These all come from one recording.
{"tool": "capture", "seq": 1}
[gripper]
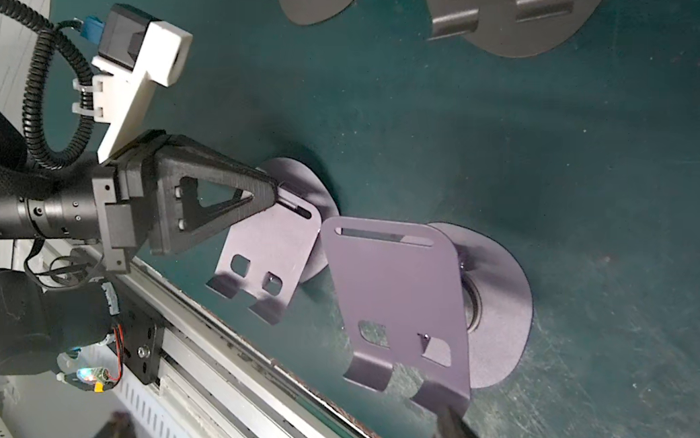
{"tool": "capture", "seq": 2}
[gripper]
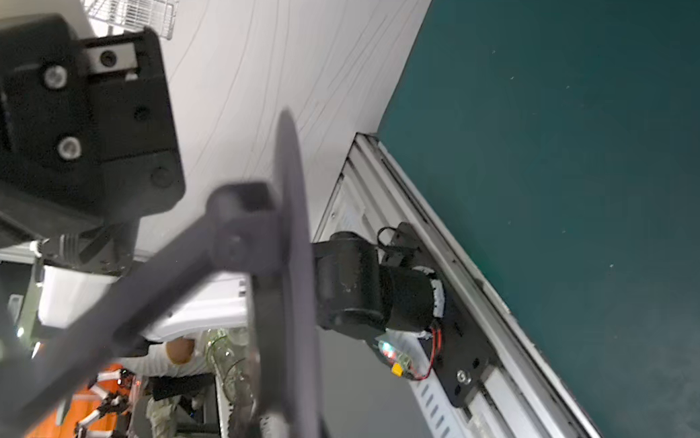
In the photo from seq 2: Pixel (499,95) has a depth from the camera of 477mm.
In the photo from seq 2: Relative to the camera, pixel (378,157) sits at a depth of 678mm.
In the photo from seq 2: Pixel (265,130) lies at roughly 668mm from the camera.
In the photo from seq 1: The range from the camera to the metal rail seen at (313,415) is 347mm.
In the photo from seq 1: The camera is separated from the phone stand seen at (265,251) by 338mm.
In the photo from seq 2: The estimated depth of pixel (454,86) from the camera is 543mm.
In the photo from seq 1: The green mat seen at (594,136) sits 238mm from the camera.
